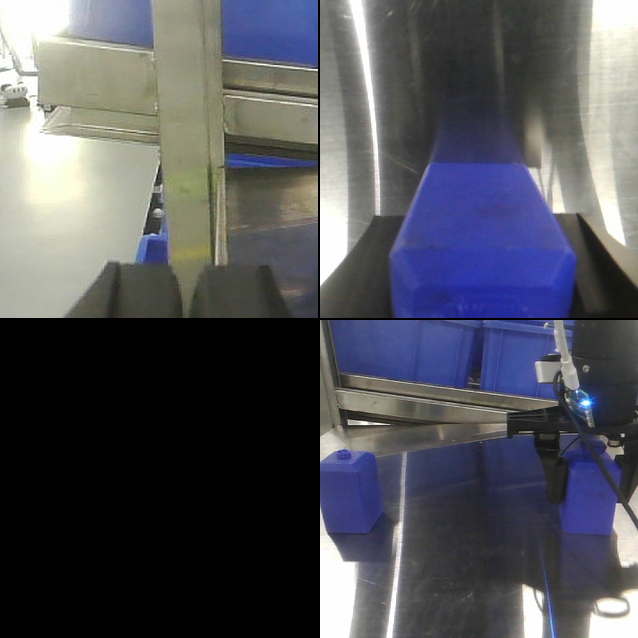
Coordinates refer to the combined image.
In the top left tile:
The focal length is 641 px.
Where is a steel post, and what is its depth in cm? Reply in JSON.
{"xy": [185, 70], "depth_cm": 60.4}
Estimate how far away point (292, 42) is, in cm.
71.8
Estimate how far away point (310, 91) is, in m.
0.66
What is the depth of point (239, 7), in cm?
70.5
